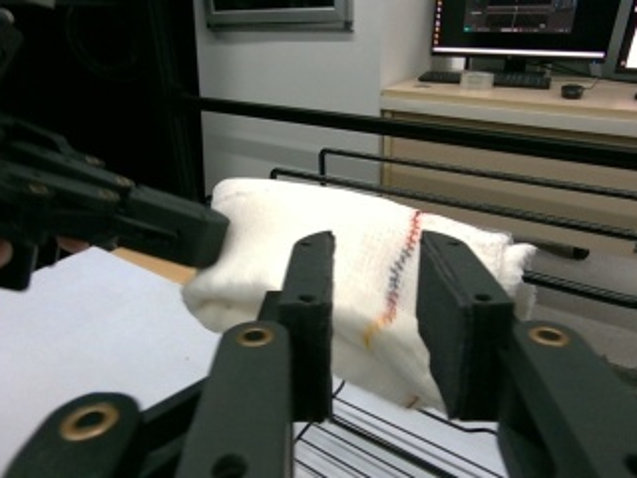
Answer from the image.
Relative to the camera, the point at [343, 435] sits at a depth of 15.6 inches.
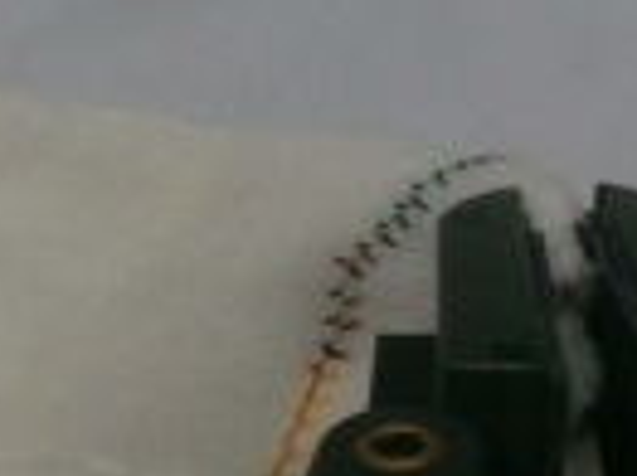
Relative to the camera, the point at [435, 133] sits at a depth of 6.8 inches.
